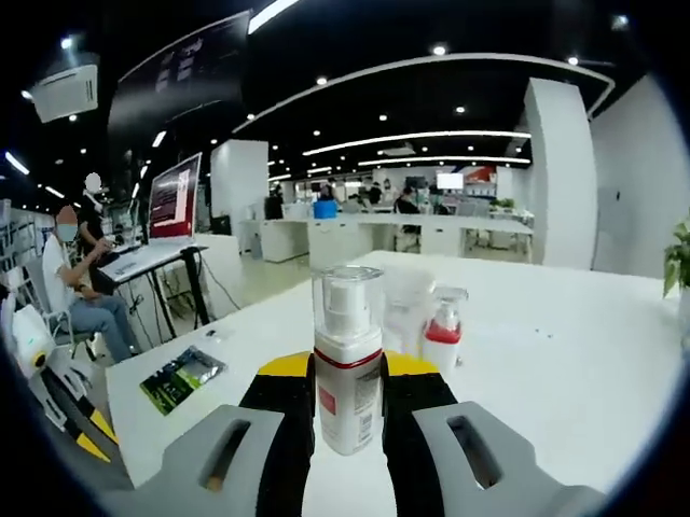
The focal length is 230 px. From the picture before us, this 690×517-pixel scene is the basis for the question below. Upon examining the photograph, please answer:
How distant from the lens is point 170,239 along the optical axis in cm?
51.6

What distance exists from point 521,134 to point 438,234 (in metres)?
3.529

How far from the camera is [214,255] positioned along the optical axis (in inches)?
69.77

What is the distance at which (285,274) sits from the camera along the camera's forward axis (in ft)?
10.424

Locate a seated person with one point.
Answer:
(74, 281)

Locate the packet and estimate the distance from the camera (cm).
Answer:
(181, 377), 27.1 cm

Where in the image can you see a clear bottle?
(405, 307)

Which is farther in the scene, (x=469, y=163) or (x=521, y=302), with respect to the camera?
(x=469, y=163)

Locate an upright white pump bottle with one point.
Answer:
[347, 403]

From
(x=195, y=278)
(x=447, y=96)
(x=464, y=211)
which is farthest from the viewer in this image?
(x=464, y=211)

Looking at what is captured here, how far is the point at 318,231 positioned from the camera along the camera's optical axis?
302.8 cm

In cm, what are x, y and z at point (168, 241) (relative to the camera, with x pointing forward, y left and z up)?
(51.1, 51.4, 3.7)

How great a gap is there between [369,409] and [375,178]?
5.654 meters

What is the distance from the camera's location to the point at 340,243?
2.920m

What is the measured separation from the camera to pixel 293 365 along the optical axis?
0.091 metres

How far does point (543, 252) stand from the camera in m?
1.784

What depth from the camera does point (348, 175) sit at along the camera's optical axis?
5.368 m

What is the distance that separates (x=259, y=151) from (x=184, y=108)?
4.563m

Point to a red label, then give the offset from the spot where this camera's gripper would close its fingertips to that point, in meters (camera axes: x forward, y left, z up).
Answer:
[442,333], offset (0.075, -0.083, -0.022)

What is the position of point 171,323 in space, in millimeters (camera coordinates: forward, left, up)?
(1239, 1266, -500)

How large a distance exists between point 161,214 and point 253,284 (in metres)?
2.353

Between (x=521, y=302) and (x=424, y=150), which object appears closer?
(x=521, y=302)
